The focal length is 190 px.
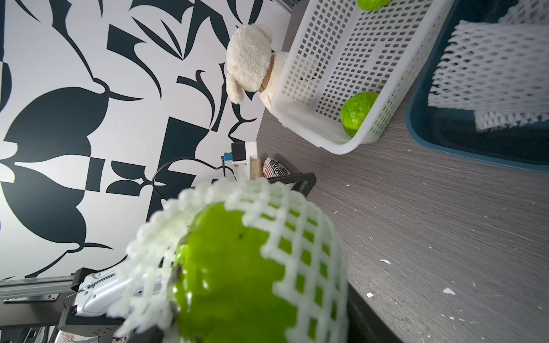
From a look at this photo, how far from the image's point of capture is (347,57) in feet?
1.373

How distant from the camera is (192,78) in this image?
0.605 m

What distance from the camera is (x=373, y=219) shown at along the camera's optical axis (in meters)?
0.337

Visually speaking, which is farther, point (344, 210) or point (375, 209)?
point (344, 210)

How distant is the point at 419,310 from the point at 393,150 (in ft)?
0.729

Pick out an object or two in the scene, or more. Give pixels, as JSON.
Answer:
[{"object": "custard apple", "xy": [232, 267]}]

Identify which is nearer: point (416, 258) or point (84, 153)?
point (416, 258)

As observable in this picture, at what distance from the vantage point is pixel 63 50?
457 millimetres

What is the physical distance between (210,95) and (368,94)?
19.68 inches

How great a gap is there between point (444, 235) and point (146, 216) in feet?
2.570

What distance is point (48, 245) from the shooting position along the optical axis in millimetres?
570

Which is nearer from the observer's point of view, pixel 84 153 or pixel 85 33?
pixel 85 33

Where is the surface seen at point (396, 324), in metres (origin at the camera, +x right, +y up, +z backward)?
(0.196, -0.210, -0.285)

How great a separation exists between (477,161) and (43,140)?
0.875m

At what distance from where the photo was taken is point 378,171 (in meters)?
0.343

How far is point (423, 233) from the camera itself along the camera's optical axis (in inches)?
10.86

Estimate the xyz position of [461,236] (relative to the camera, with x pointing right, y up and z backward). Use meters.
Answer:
(0.251, -0.075, -0.244)

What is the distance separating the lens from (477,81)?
0.200 m
